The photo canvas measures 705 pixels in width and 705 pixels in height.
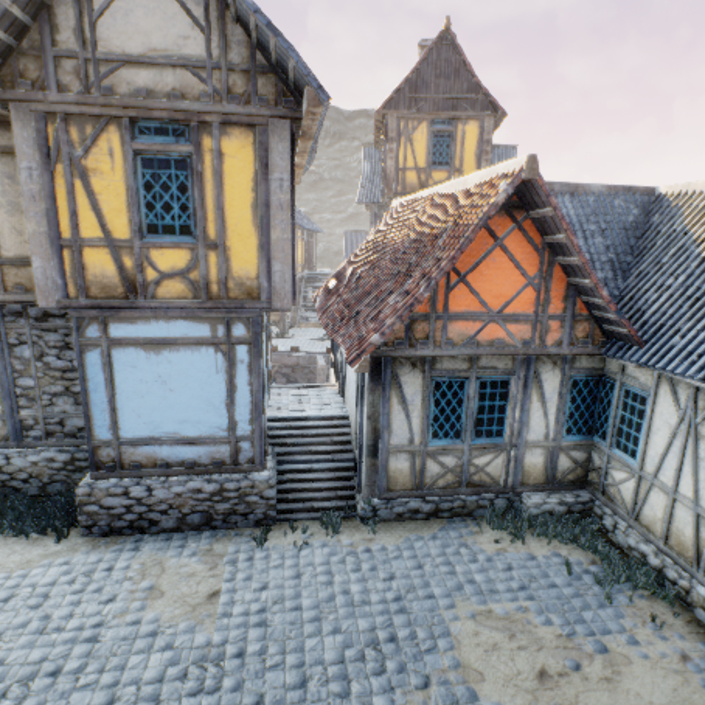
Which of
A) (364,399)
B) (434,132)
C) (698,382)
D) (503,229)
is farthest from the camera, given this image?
(434,132)

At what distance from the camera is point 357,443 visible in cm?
952

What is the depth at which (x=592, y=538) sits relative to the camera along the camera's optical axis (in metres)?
8.46

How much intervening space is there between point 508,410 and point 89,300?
7.58 m

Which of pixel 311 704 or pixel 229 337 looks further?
pixel 229 337

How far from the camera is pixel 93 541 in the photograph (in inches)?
339

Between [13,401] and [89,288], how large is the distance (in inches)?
137

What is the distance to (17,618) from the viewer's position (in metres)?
6.80

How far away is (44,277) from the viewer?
807cm

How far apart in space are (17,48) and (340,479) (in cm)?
863

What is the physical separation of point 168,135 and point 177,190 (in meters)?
0.79

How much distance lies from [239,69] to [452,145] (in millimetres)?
13748

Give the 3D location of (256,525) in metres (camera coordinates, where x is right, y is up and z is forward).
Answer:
(-1.76, -3.23, 9.09)

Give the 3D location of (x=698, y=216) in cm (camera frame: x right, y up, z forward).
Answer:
(646, 251, 928)

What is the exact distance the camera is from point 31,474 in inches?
392

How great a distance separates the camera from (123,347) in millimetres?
8371

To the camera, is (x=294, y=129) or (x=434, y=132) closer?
(x=294, y=129)

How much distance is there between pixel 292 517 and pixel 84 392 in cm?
427

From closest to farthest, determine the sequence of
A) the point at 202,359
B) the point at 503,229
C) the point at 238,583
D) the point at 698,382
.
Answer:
the point at 698,382
the point at 238,583
the point at 503,229
the point at 202,359

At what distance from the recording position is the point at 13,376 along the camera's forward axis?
9712 millimetres

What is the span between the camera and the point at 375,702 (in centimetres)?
556

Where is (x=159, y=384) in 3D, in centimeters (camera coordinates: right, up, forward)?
(-331, -57, 858)

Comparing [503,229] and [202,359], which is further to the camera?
[202,359]
